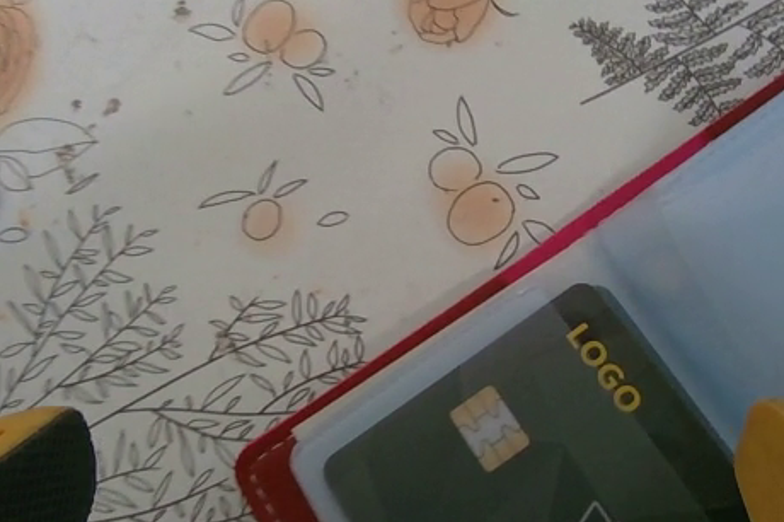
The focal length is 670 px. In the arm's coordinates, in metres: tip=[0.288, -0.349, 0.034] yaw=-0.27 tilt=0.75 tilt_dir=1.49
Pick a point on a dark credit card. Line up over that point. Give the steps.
Dark credit card: at (541, 452)
Going straight down, the gripper lands at: (430, 430)
Error right in the picture ≈ 0.018 m
Error up in the picture ≈ -0.003 m
Picture right, in the arm's axes = (cos(yaw), sin(yaw)) = (cos(-0.27), sin(-0.27)) = (0.964, -0.267)
Picture up, in the arm's axes = (-sin(yaw), cos(yaw)) = (0.267, 0.964)
Move = error right * picture right + error up * picture up = 0.018 * (0.964, -0.267) + (-0.003) * (0.267, 0.964) = (0.017, -0.008) m
Target = tip + move = (0.288, -0.349) + (0.017, -0.008) = (0.305, -0.357) m
Distance to move = sqrt(0.017^2 + (-0.008)^2) = 0.019 m
Already lined up (within 0.02 m)? 0.019 < 0.02, so yes
